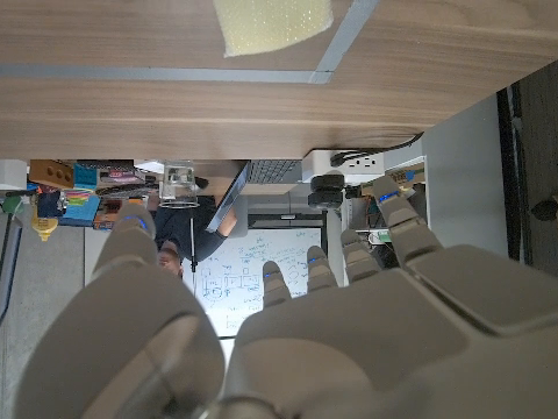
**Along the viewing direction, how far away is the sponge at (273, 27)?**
Close to 17.6 cm.

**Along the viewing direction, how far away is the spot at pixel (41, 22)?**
Close to 17.6 cm.

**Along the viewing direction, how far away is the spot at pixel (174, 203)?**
Close to 57.2 cm.

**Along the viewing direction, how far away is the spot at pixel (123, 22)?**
Close to 18.4 cm.

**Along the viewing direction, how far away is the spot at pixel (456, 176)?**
Close to 146.4 cm.

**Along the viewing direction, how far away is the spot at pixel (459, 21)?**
Close to 22.1 cm.

